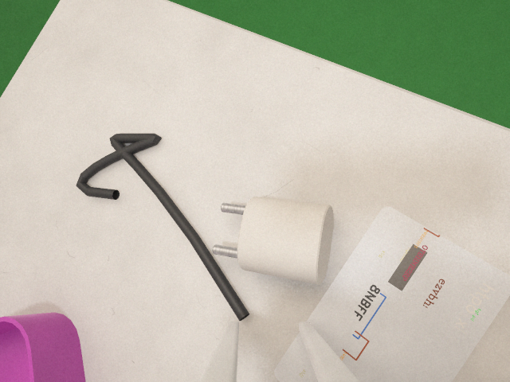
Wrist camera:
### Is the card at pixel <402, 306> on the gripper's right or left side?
right

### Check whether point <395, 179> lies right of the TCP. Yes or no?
Yes

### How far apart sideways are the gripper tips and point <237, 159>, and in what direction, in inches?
left 0.5

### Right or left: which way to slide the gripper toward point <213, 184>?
left

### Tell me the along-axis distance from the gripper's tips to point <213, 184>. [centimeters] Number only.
3.7

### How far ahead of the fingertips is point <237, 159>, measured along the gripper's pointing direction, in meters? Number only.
0.035

